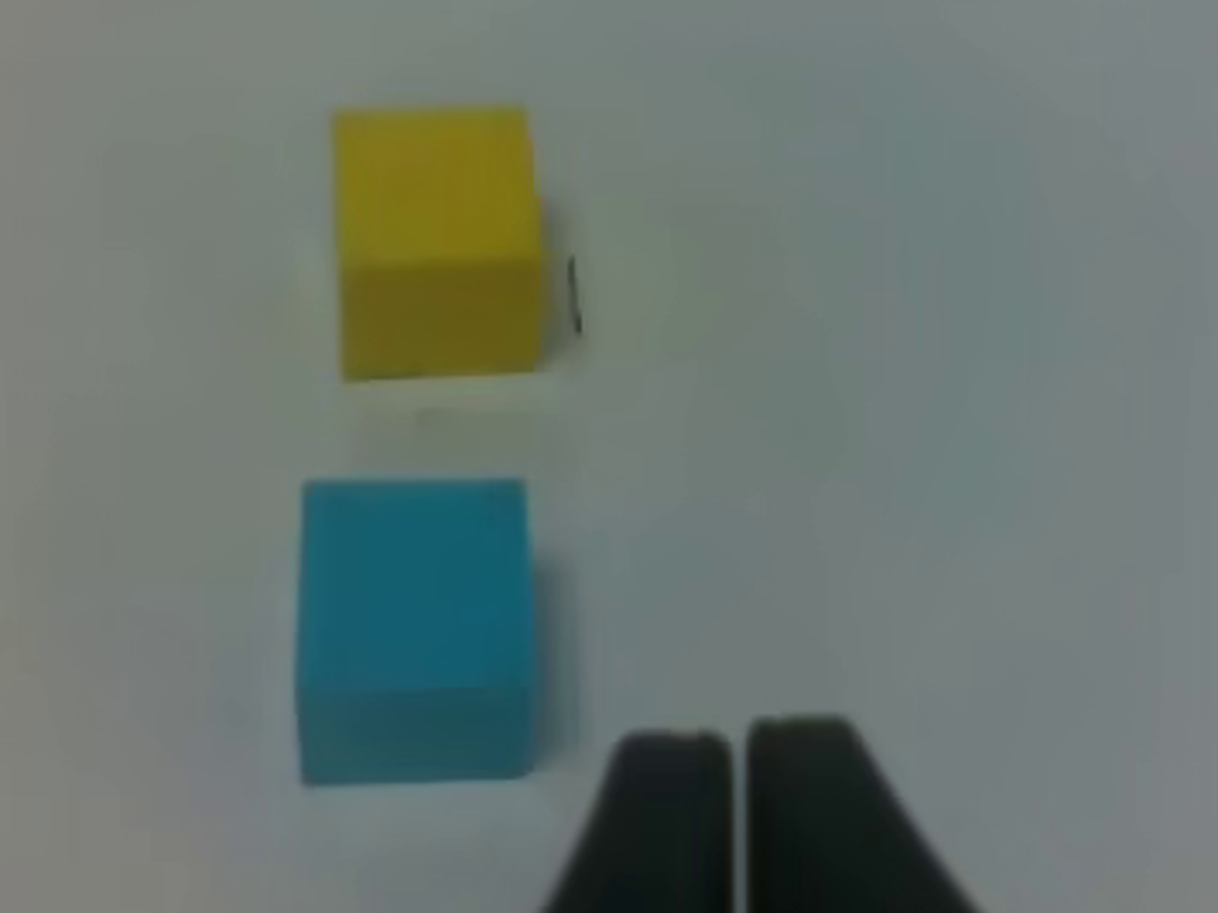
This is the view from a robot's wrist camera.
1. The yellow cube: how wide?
1.5 inches
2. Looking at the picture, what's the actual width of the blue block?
1.5 inches
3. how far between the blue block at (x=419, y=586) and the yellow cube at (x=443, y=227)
3.0 inches
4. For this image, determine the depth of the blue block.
13.5 inches
